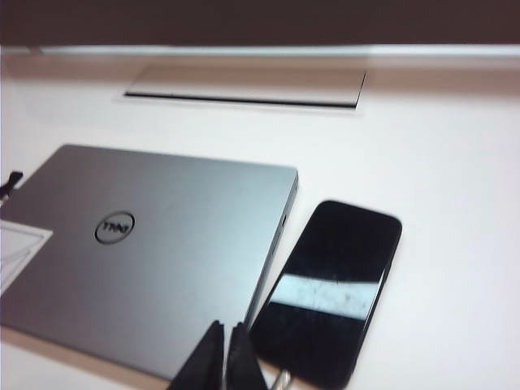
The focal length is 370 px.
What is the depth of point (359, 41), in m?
0.55
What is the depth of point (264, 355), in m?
0.27
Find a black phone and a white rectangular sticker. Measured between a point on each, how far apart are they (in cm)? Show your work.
Black phone: at (307, 331), depth ≈ 27.8 cm
White rectangular sticker: at (22, 240), depth ≈ 38.0 cm
Offset across the image ≈ 28.6 cm
Depth offset = 38.0 - 27.8 = 10.2 cm
Straight-line distance = √(offset across the image² + depth offset²) = √(28.6² + 10.2²) = 30.4 cm
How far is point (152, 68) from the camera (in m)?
0.66
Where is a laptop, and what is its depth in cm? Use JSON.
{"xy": [158, 251], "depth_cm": 34.2}
